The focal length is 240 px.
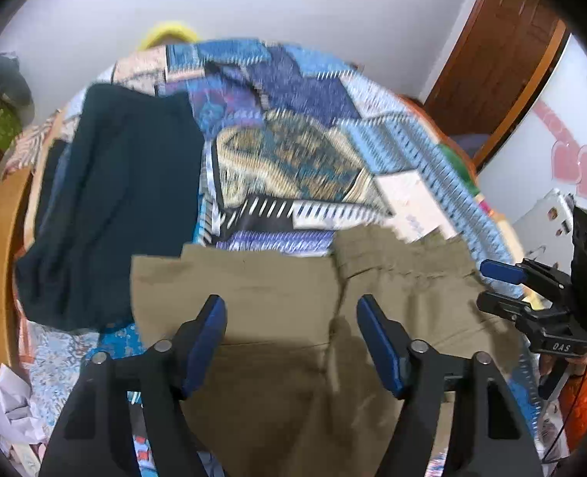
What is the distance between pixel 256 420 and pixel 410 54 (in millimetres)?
2210

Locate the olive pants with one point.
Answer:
[274,298]

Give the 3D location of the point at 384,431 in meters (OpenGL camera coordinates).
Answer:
(0.053, -0.111, -0.095)

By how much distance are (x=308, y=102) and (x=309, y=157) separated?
23.4 centimetres

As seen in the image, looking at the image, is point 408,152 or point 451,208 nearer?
point 451,208

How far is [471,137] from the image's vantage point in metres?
1.238

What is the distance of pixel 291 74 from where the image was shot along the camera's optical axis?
42.7 cm

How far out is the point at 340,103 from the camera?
42.3 cm

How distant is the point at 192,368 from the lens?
0.065 m

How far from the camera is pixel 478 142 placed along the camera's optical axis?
1.178 meters

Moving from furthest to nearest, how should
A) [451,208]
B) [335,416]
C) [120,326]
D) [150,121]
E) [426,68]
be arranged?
[426,68], [451,208], [150,121], [120,326], [335,416]

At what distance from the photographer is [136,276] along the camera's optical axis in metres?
0.137

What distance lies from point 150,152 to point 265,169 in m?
0.156

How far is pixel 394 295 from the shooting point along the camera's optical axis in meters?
0.157

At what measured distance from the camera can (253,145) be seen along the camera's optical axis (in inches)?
10.01

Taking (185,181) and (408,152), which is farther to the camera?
(408,152)

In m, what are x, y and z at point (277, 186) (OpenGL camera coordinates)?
(-0.016, 0.052, -0.234)

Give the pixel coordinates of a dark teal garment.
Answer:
(116,202)

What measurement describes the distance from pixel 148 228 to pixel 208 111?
0.932ft

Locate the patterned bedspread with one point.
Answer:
(290, 105)
